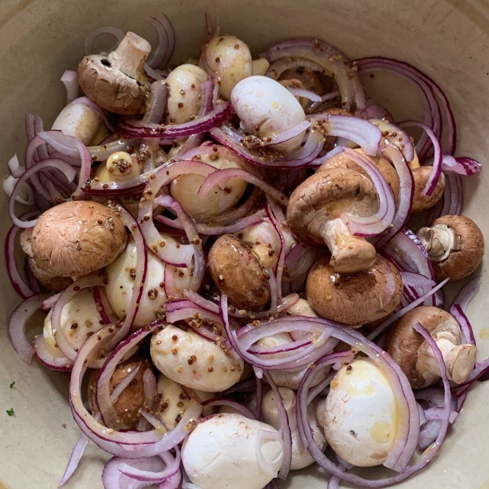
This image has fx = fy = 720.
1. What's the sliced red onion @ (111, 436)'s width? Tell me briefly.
My estimate is 58 mm.
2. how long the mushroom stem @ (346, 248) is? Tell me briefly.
Roughly 26 mm.
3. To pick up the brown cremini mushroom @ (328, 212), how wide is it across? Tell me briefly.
It measures about 45 mm.
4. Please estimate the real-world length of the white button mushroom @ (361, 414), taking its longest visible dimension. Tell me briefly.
46 mm, roughly.
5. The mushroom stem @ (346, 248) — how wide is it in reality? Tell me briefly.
Around 17 mm, I'd say.
